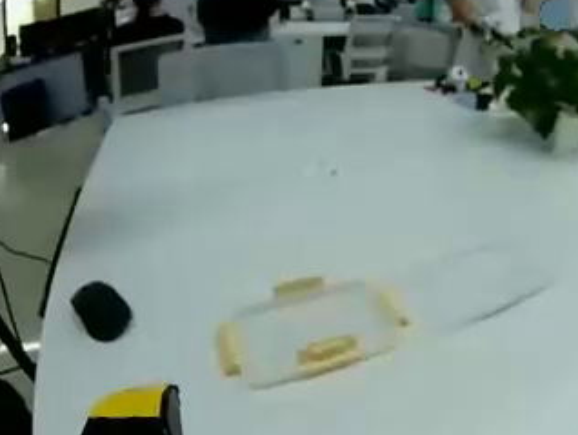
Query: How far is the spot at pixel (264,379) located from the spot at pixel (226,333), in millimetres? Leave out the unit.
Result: 74
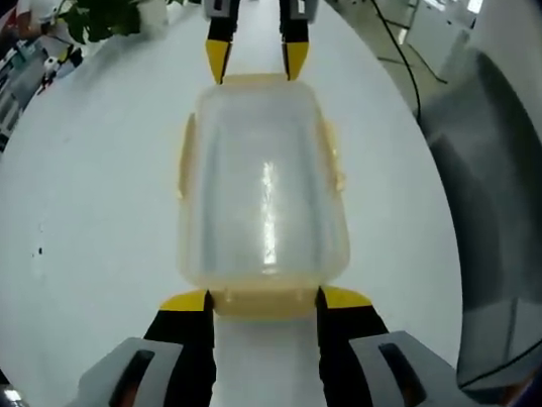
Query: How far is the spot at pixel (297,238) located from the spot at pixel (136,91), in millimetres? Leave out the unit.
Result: 348
